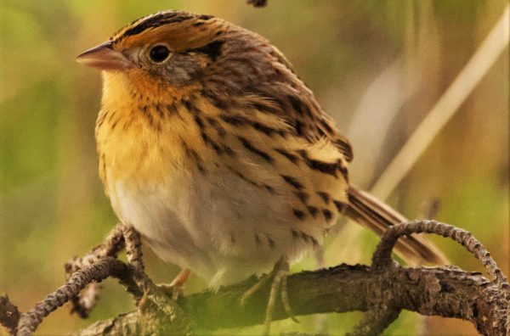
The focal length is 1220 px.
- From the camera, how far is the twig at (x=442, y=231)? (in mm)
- Roughly 222 millimetres.
